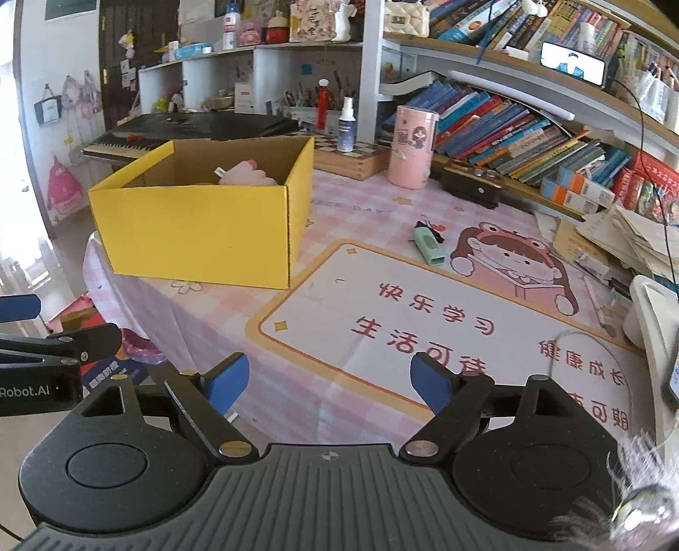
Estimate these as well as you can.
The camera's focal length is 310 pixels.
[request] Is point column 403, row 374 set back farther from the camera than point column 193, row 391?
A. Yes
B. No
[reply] A
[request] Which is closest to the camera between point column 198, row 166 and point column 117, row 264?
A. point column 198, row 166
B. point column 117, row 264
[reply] B
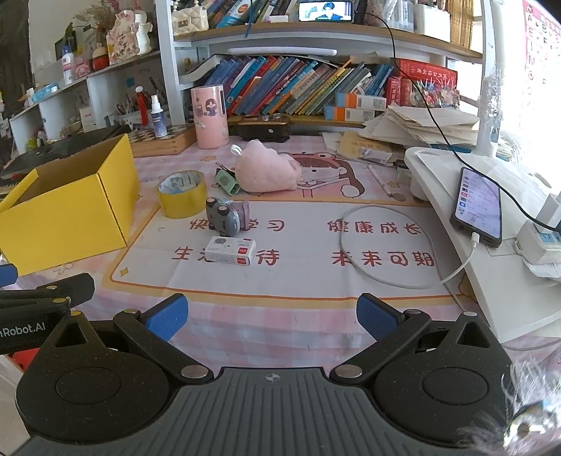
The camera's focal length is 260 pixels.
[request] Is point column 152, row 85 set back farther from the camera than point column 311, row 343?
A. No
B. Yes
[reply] B
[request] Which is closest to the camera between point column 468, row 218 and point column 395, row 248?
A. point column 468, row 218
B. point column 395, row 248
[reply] A
